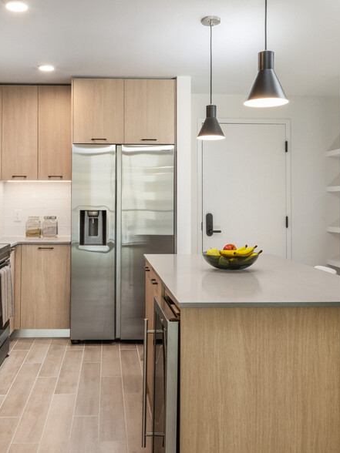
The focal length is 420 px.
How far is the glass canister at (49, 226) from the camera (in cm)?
435.5
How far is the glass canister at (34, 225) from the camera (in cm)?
435.2
